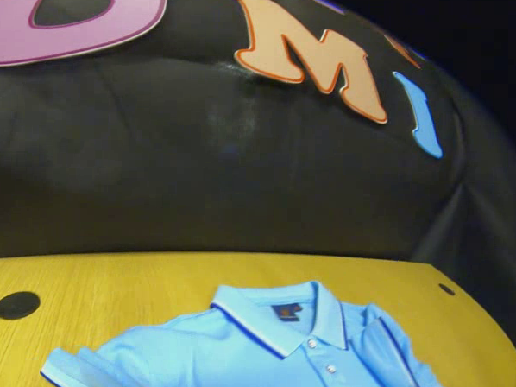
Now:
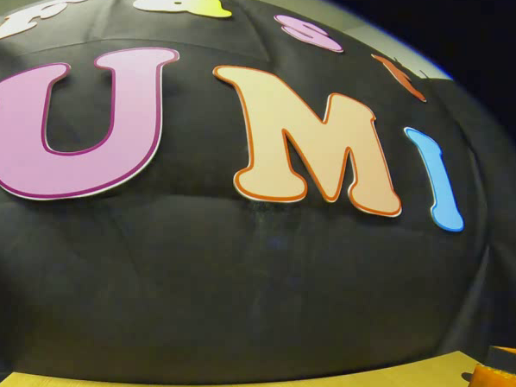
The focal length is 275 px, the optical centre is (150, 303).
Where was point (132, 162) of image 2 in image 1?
[132, 28]
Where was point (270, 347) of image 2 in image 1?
[261, 216]
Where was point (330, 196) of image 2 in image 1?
[325, 88]
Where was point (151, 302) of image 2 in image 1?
[138, 157]
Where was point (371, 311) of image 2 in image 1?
[356, 200]
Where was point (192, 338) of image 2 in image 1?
[182, 198]
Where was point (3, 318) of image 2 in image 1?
out of view
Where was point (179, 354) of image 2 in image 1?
[166, 217]
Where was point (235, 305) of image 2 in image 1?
[229, 166]
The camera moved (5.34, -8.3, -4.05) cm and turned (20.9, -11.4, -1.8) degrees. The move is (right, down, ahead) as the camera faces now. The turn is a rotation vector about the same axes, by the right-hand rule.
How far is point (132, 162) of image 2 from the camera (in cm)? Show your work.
Match in image 1: (132, 28)
Lens distortion: too large to triangulate
Depth: about 32.1 cm
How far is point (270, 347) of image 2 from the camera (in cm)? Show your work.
Match in image 1: (261, 216)
Lens distortion: too large to triangulate
Depth: about 39.1 cm
